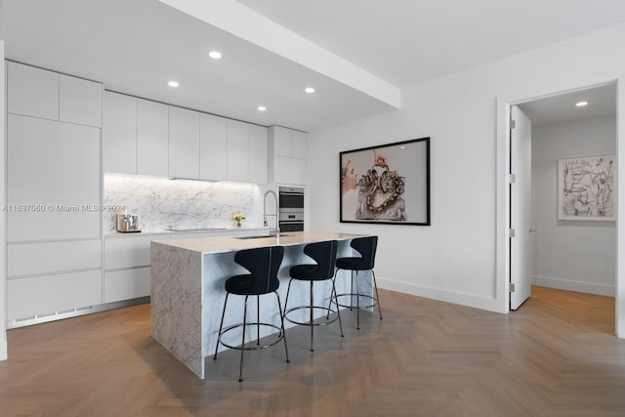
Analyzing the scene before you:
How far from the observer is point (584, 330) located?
3.31 metres

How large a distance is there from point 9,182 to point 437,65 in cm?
468

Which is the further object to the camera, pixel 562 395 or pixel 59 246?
pixel 59 246

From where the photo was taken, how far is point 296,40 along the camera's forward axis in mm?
3346

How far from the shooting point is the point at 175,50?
10.1ft

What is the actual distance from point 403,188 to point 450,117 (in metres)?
1.10

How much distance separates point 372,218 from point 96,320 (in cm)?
371

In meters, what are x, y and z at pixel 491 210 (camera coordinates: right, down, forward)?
(2.08, 0.02, 3.97)

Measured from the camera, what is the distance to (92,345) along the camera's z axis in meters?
2.97

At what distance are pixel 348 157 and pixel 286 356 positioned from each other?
11.7 ft

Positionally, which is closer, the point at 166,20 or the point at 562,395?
the point at 562,395

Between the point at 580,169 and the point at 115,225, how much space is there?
645cm

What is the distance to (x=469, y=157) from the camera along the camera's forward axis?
163 inches

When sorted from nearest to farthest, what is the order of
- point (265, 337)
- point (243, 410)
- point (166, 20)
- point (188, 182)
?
point (243, 410), point (166, 20), point (265, 337), point (188, 182)

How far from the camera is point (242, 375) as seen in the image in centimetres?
242

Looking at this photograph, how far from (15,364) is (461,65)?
514cm

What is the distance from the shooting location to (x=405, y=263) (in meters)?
4.80

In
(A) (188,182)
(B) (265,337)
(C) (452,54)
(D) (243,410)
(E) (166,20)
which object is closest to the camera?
(D) (243,410)

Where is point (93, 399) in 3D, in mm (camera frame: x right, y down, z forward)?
(-1359, 1186, 2121)

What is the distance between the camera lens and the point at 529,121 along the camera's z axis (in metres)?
4.44

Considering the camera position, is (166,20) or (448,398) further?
(166,20)

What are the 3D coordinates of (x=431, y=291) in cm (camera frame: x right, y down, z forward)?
(156, 109, 449)

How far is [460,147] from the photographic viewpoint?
4223 millimetres
